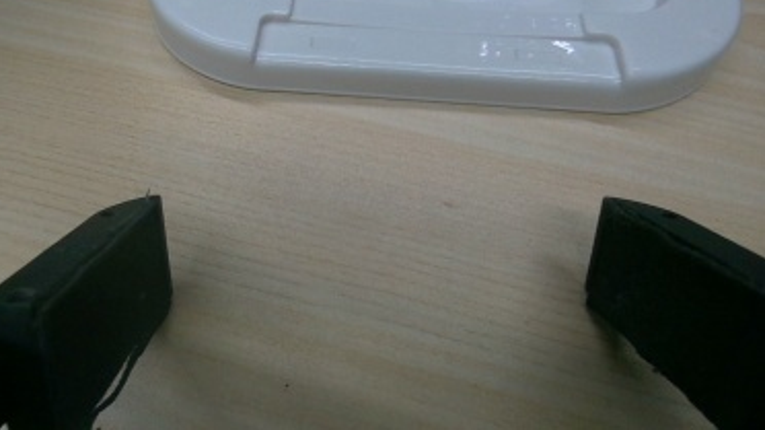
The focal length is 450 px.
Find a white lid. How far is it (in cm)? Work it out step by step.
Pixel: (436, 19)
Opposite edges: (157, 24), (739, 24)
Apparent size = 739 - 157 = 582 px
Physical size ≈ 15.6 cm
Depth = focal length * physical size / apparent size = 450 * 15.6 / 582 = 12.1 cm
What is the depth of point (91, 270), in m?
0.061
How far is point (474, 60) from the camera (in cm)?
11.4
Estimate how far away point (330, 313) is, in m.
0.096
